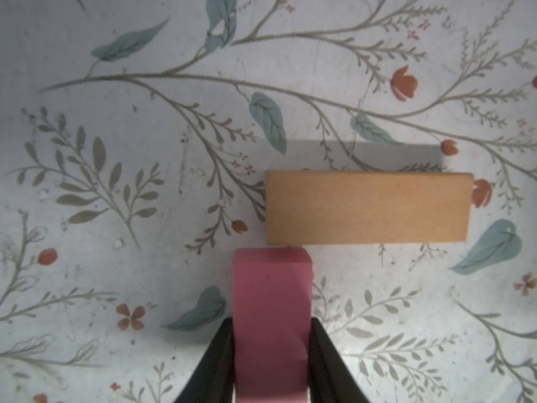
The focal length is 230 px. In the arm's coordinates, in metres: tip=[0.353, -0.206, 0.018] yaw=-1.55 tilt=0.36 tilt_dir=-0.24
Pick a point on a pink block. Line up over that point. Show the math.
Pink block: pixel (270, 290)
Going straight down, the gripper lands at: (270, 328)
Offset right in the image ≈ -0.002 m
Offset up in the image ≈ 0.023 m
Image right, in the arm's axes = (cos(yaw), sin(yaw)) = (cos(-1.55), sin(-1.55)) = (0.021, -1.000)
Image up, in the arm's axes = (-sin(yaw), cos(yaw)) = (1.000, 0.021)
Move = offset right × image right + offset up × image up = -0.002 × (0.021, -1.000) + 0.023 × (1.000, 0.021) = (0.023, 0.002) m
New position = tip + move = (0.353, -0.206) + (0.023, 0.002) = (0.376, -0.204) m
Length of the move = √(0.023² + 0.002²) = 0.023 m
Lined up already (within 0.02 m)? 0.023 ≥ 0.02, so no
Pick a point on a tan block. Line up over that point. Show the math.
Tan block: pixel (368, 207)
Going straight down, the gripper lands at: (270, 328)
Offset right in the image ≈ 0.033 m
Offset up in the image ≈ 0.049 m
Image right, in the arm's axes = (cos(yaw), sin(yaw)) = (cos(-1.55), sin(-1.55)) = (0.021, -1.000)
Image up, in the arm's axes = (-sin(yaw), cos(yaw)) = (1.000, 0.021)
Move = offset right × image right + offset up × image up = 0.033 × (0.021, -1.000) + 0.049 × (1.000, 0.021) = (0.050, -0.032) m
New position = tip + move = (0.353, -0.206) + (0.050, -0.032) = (0.403, -0.238) m
Length of the move = √(0.050² + (-0.032)²) = 0.059 m
Lined up already (within 0.02 m)? 0.059 ≥ 0.02, so no
